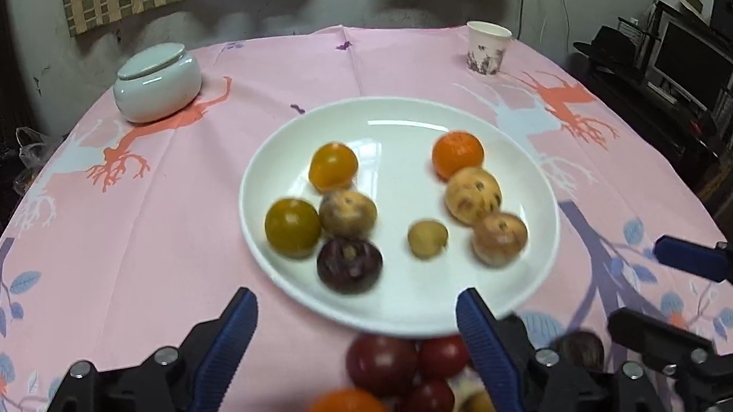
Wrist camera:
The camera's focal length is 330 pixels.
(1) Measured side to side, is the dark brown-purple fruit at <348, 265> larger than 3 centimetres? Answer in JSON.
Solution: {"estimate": true}
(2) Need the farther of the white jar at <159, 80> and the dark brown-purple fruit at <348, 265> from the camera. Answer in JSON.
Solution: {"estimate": "white jar"}
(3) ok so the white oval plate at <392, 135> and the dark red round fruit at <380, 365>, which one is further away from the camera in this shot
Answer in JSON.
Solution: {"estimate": "white oval plate"}
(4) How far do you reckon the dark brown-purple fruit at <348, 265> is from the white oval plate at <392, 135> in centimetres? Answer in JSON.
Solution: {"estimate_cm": 17}
